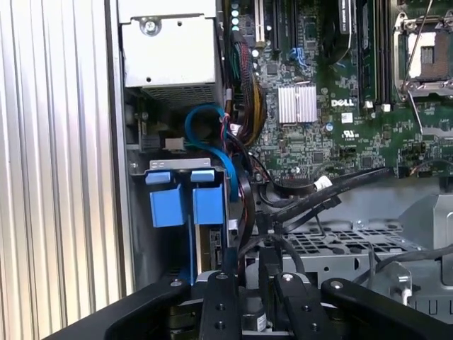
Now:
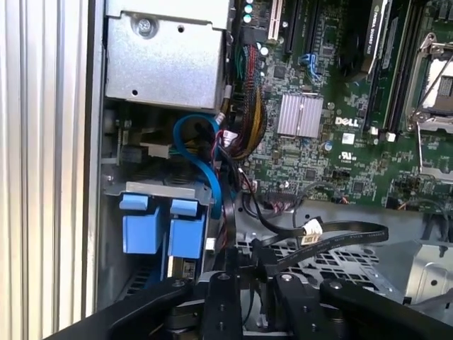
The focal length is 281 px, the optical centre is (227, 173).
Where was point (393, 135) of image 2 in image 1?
[388, 105]
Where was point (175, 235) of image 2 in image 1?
[198, 203]
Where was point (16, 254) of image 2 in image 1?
[54, 278]
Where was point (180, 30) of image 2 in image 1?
[179, 24]
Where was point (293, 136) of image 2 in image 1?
[295, 123]
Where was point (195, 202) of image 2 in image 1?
[212, 170]
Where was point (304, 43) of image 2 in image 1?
[289, 41]
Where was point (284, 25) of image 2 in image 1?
[268, 28]
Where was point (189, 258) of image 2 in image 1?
[214, 224]
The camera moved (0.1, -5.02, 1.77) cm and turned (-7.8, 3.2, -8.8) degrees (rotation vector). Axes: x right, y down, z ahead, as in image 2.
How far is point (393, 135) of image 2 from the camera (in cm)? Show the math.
Match in image 1: (388, 105)
Lens distortion: small
Without the rotation = (388, 105) rotated by (7.8, -3.2, 8.8) degrees = (385, 91)
Parallax in y = 91 − 135 = -44 px
Pixels from centre = 91 − 173 = -82 px
Depth = (focal length × move down − pixels from centre × move ahead) ÷ parallax = (281 × (-5.02) − (-82) × 1.77) ÷ (-44) = (-1410.62 − (-145.14)) ÷ (-44) = -1265.48 ÷ (-44) = 28.8 cm
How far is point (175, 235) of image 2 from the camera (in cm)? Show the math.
Match in image 1: (198, 203)
Lens distortion: small
Without the rotation = (198, 203) rotated by (7.8, -3.2, 8.8) degrees = (181, 159)
Parallax in y = 159 − 235 = -76 px
Pixels from centre = 159 − 173 = -14 px
Depth = (focal length × move down − pixels from centre × move ahead) ÷ parallax = (281 × (-5.02) − (-14) × 1.77) ÷ (-76) = (-1410.62 − (-24.78)) ÷ (-76) = -1385.84 ÷ (-76) = 18.2 cm
